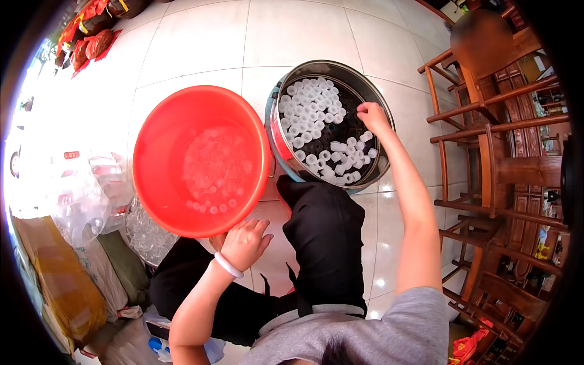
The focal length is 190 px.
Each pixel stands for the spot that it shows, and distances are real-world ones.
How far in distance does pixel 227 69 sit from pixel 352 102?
1.875 ft

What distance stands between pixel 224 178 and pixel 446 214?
125.5 centimetres

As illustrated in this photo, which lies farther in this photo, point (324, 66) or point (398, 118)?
point (398, 118)

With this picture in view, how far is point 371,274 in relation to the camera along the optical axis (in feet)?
2.580

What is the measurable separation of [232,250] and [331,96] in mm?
430

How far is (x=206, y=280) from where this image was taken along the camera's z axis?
0.844 feet

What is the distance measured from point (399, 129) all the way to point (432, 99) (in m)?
0.333

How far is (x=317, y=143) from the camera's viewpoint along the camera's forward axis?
0.445 meters

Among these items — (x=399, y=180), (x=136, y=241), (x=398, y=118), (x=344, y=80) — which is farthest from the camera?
(x=398, y=118)

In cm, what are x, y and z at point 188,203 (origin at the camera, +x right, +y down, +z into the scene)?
(-32.1, 6.4, 52.4)

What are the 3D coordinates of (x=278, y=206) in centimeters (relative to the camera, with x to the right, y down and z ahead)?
(-5.0, 9.8, 75.5)

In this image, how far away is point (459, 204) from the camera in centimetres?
67.2

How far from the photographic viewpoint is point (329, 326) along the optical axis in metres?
0.201

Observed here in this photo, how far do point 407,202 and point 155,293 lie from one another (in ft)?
1.692

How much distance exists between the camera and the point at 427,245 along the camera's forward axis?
22.2 centimetres

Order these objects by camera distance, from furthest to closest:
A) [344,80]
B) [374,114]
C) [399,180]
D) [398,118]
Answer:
[398,118]
[344,80]
[374,114]
[399,180]

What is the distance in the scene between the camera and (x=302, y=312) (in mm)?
322

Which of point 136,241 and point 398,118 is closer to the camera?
point 136,241

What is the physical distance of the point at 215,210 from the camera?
53.1 centimetres

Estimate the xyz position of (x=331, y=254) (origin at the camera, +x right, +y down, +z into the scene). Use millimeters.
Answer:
(68, 120, 293)

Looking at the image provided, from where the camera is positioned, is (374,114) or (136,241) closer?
(374,114)

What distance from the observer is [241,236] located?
0.301 m

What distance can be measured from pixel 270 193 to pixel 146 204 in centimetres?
47.0
